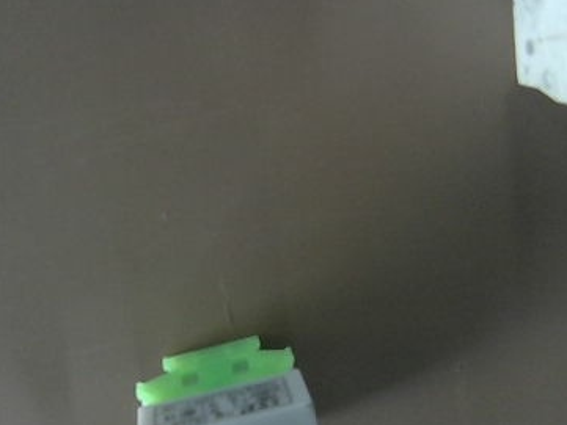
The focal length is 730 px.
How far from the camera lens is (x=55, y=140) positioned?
15.5cm

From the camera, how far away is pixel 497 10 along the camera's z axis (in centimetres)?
16.6

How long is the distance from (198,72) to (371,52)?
0.126 feet

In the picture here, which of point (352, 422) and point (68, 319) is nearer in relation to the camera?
point (68, 319)

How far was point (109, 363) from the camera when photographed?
0.563 feet

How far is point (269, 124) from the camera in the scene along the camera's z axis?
0.535ft

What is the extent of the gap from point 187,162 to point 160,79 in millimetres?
19

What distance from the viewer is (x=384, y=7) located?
0.527ft

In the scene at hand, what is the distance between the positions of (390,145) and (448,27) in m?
0.029

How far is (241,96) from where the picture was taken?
6.30 inches

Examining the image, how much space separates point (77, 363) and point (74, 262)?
1.00 inches

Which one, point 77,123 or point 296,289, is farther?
point 296,289

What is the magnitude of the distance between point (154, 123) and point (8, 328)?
0.059 meters

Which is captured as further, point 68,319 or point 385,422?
point 385,422

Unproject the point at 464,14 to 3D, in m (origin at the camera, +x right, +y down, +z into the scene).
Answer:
(0.040, -0.044, 0.164)

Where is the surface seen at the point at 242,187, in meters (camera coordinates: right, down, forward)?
(-0.009, -0.006, 0.166)

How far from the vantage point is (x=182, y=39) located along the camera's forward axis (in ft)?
0.507

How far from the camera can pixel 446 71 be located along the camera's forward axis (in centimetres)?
16.7

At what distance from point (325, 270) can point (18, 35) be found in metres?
0.087

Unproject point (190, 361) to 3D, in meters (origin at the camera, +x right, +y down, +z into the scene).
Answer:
(-0.022, 0.035, 0.170)

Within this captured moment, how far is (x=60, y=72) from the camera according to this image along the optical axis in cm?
15.2
